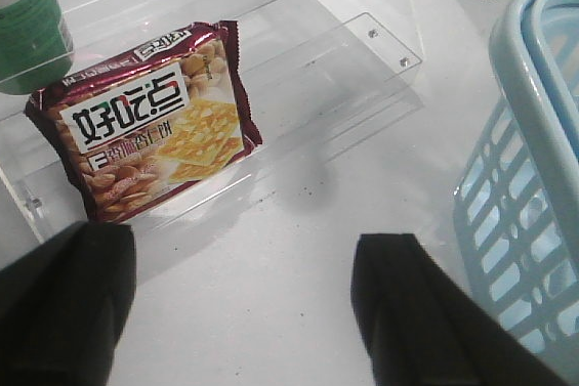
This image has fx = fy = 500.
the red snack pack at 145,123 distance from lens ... 0.338 m
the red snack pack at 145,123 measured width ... 0.136 m
